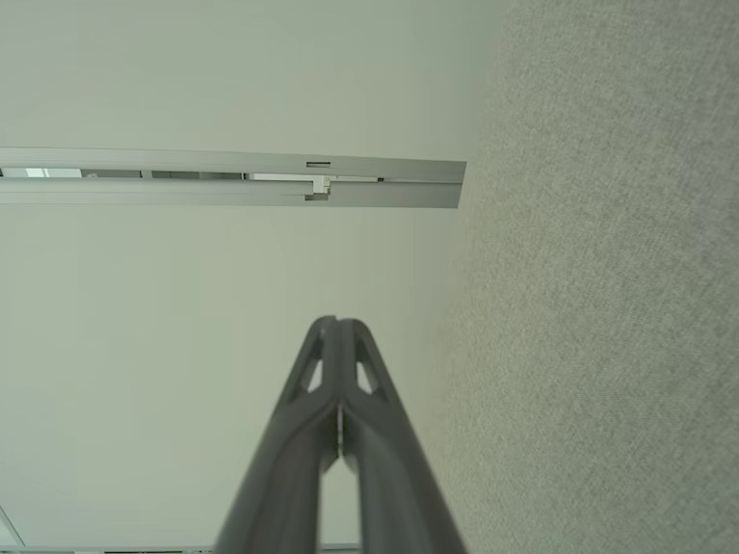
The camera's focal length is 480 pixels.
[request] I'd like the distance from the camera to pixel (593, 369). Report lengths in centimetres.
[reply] 22.6 centimetres.
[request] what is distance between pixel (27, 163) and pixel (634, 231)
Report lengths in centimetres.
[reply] 54.0 centimetres.
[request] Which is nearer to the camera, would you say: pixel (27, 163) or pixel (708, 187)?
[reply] Pixel (708, 187).
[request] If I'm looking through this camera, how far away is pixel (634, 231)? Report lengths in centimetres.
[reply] 20.1 centimetres.
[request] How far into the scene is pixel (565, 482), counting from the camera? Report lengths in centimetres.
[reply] 25.0 centimetres.
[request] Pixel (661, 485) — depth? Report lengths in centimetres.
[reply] 18.6 centimetres.
